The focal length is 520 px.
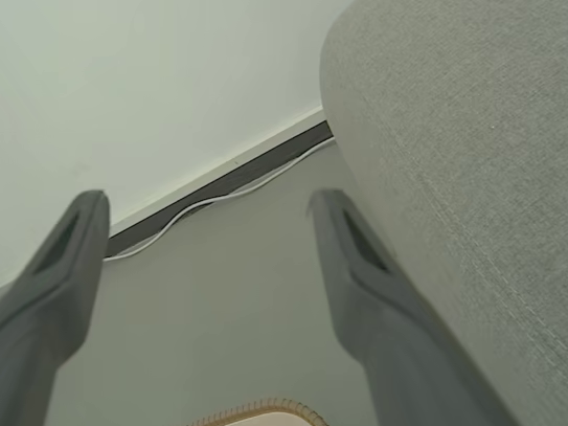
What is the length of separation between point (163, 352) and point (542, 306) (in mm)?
643

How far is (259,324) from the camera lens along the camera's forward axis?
748mm

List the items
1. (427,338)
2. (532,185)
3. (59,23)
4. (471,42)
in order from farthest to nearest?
(59,23) → (471,42) → (532,185) → (427,338)

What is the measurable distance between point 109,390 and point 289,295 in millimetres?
326

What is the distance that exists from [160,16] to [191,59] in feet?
0.280

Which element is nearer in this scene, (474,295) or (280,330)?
(474,295)

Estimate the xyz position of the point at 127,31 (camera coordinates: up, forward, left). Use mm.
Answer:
(275, 735, 235)

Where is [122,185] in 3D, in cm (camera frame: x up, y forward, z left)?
(4.8, 91.4, 29.4)

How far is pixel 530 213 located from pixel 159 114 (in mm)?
671

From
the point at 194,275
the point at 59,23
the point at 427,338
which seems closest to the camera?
the point at 427,338

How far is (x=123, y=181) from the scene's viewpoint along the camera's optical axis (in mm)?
911

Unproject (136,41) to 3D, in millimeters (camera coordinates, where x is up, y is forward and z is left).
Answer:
(263, 747, 223)

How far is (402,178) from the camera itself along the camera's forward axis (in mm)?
361

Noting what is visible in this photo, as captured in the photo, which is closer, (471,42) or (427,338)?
(427,338)

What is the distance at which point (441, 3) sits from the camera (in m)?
0.403

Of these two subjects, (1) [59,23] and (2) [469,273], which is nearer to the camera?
(2) [469,273]

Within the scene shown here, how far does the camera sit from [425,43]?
390 mm

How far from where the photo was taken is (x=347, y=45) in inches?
18.78

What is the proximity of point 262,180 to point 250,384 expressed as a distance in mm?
375

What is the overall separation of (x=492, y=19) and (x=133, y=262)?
783 millimetres

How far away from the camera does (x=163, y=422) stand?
2.353 feet

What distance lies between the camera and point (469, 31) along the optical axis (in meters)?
0.366

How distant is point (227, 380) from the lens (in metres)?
0.714
